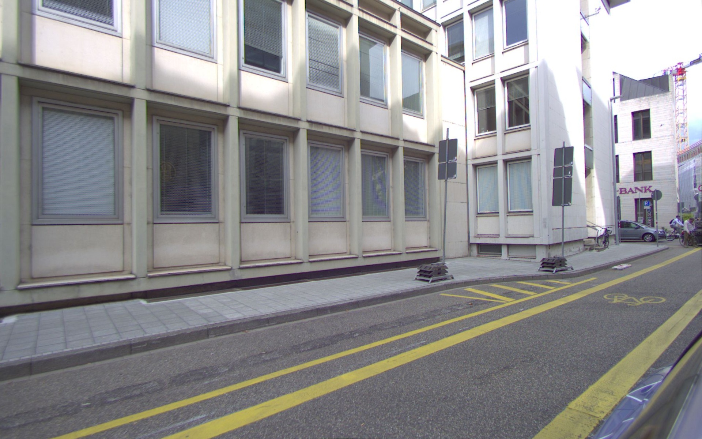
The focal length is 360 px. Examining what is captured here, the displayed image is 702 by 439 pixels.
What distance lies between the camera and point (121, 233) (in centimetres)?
737

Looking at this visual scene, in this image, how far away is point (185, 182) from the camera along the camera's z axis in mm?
11472

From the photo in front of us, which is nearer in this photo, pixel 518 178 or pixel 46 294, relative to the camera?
pixel 46 294

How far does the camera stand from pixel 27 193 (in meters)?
6.50

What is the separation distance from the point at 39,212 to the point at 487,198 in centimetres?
1446

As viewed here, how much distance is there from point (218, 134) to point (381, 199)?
19.6ft

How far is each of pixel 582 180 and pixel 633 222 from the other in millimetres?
16007

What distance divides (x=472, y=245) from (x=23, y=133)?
14.6 meters

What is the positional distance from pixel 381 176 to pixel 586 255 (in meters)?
9.71

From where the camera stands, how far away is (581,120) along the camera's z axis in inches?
671

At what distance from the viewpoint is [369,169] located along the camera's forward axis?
481 inches

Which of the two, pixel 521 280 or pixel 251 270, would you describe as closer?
pixel 251 270

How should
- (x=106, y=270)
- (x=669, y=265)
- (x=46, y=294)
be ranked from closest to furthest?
(x=46, y=294)
(x=106, y=270)
(x=669, y=265)

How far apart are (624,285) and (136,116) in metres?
11.5

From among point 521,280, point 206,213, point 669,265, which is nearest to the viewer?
point 206,213

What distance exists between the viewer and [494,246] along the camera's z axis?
15.1 meters

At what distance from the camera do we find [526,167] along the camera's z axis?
14.2 meters

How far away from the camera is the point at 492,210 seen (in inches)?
595

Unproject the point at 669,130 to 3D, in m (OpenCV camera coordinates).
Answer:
(28.12, -7.08, 31.58)

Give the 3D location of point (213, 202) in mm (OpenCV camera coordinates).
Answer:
(-3115, -290, 8535)

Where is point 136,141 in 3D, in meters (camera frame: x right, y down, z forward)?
(-4.20, -1.44, 7.29)

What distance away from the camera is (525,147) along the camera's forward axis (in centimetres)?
1390
